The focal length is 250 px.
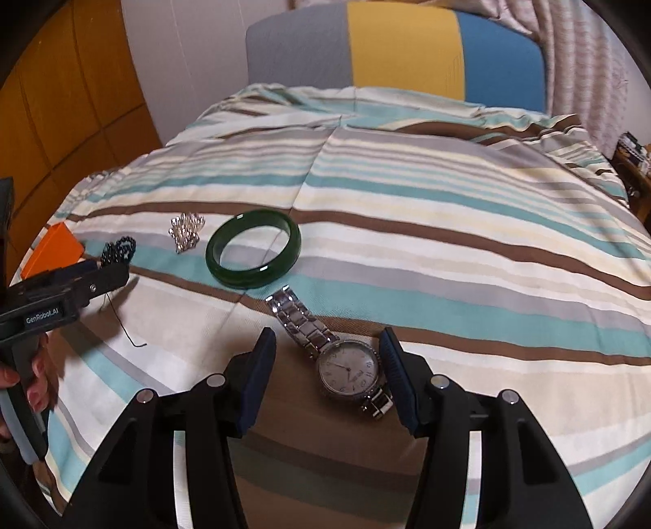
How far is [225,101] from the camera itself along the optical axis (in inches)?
23.07

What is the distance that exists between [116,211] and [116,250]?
5.62 inches

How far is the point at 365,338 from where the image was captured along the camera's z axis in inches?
5.01

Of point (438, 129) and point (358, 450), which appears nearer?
point (358, 450)

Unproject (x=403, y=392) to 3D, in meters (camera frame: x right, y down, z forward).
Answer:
(0.028, 0.042, 0.078)

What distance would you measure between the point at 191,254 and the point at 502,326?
0.23 metres

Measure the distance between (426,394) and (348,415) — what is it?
4.7 cm

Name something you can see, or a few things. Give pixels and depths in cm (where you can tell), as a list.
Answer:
- smooth green bangle [253,254]
- steel watch [350,372]: 10.9 cm

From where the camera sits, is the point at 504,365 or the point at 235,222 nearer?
the point at 504,365

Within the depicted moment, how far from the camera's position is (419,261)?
0.514 ft

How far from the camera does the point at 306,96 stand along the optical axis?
646 millimetres

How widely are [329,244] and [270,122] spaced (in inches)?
14.23

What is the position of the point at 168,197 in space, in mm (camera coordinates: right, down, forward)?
(-188, -91, 249)

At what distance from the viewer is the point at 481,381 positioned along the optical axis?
0.10 m

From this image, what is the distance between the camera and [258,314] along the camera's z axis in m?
0.14

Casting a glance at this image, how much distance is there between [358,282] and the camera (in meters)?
0.15

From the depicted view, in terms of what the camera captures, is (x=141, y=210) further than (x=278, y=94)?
No

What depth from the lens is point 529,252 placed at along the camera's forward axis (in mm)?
149
